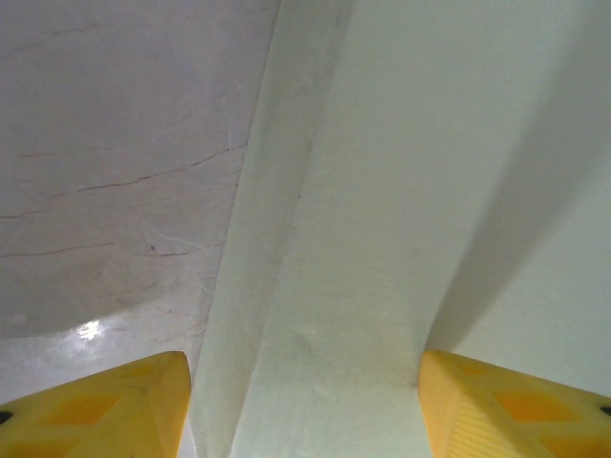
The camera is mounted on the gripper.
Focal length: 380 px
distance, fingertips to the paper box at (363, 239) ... 3.9 cm
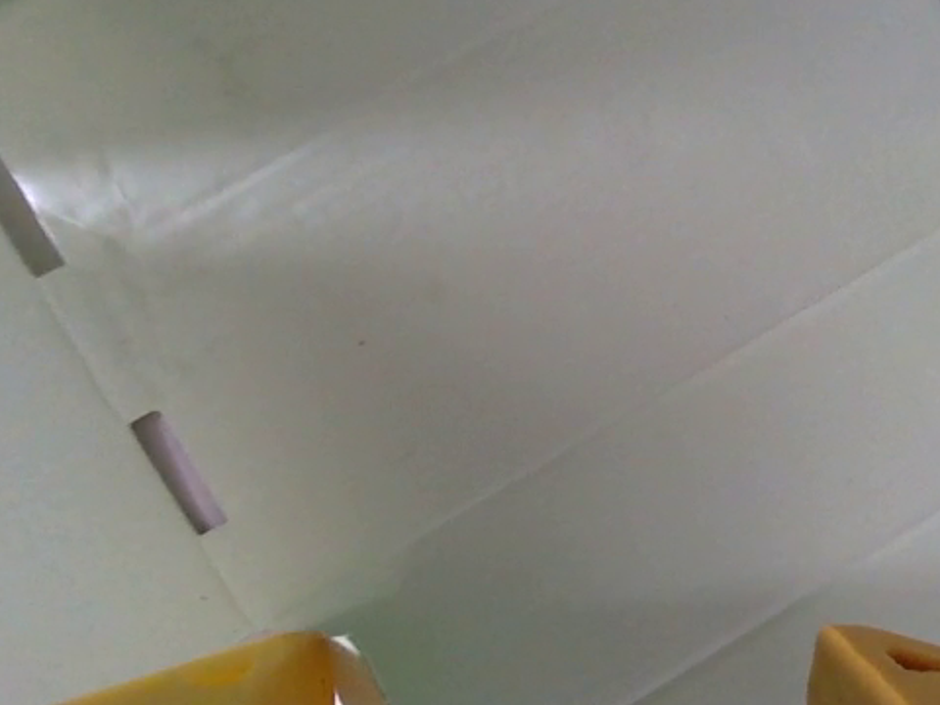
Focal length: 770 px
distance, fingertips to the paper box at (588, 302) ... 5.7 cm
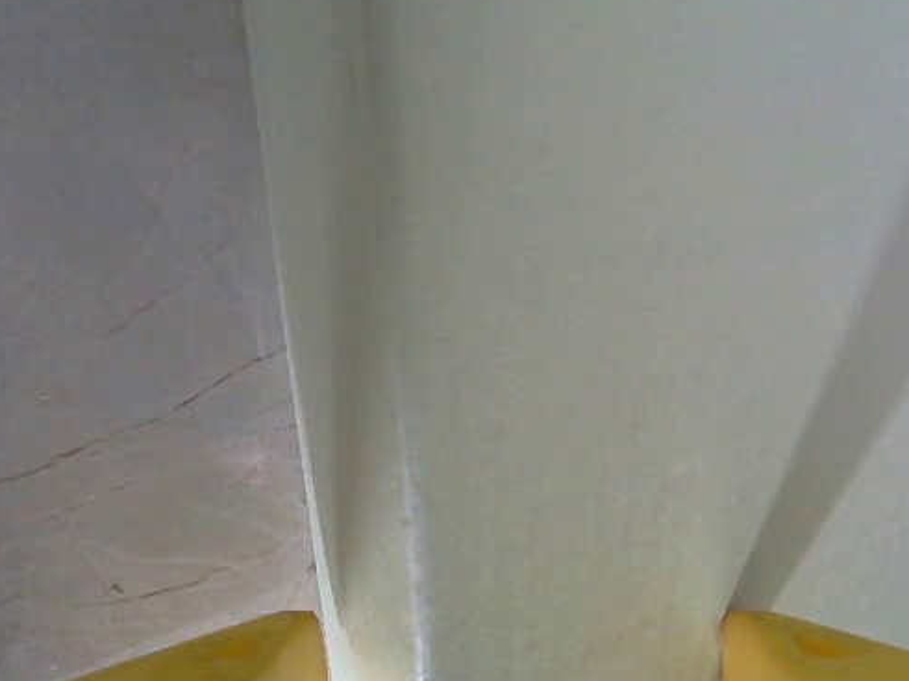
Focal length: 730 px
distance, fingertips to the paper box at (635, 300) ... 4.9 cm
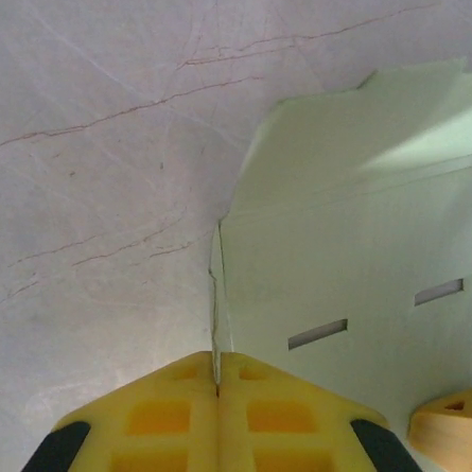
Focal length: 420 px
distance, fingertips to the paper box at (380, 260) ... 6.2 cm
